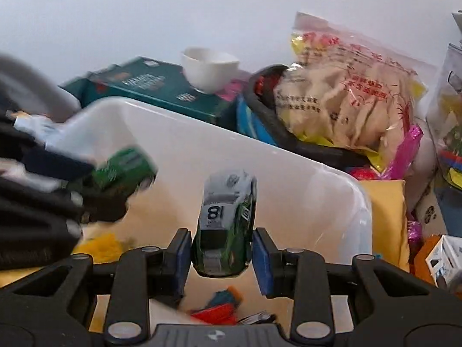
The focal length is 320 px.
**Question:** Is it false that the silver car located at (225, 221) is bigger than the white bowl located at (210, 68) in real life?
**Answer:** Yes.

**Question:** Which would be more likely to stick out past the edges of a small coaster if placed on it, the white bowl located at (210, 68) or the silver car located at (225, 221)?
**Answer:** The white bowl.

